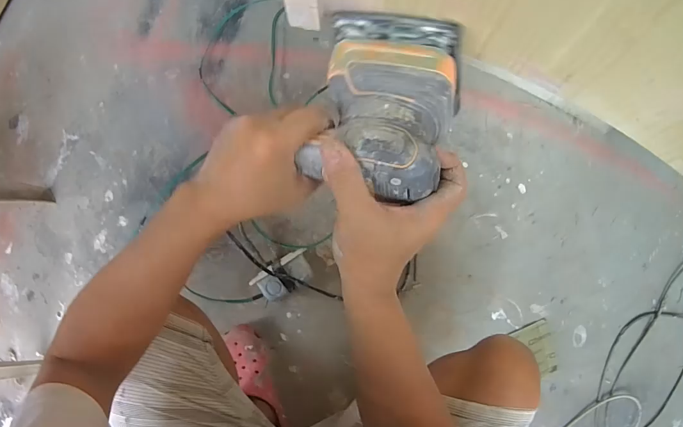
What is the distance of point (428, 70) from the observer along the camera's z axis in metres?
0.268

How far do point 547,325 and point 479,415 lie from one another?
0.434 meters

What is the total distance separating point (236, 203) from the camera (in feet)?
0.914

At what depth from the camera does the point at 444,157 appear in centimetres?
28.2

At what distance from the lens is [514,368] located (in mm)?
373

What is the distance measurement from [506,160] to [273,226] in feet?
1.592

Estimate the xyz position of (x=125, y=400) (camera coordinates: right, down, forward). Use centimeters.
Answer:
(-22.8, 19.6, 34.0)

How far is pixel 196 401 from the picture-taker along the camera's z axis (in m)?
0.380

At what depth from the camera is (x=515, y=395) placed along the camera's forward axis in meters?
0.351

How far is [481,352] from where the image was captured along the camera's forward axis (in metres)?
0.411

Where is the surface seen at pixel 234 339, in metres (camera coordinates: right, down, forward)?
(-0.186, 0.220, 0.651)

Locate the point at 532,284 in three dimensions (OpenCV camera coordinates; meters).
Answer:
(0.382, 0.124, 0.706)

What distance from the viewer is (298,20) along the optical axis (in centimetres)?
29.4

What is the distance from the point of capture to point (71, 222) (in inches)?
28.57

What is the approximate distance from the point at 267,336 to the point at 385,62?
56.7 centimetres
